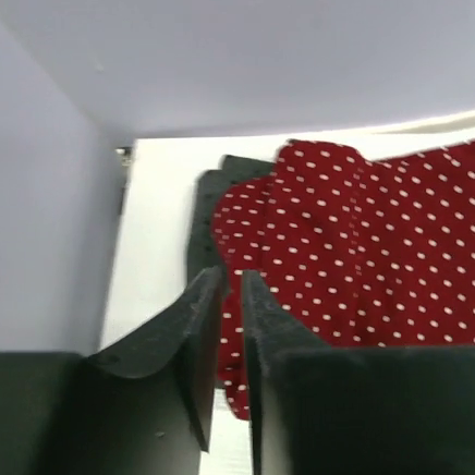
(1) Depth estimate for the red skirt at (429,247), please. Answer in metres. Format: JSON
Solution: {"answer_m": 0.288}
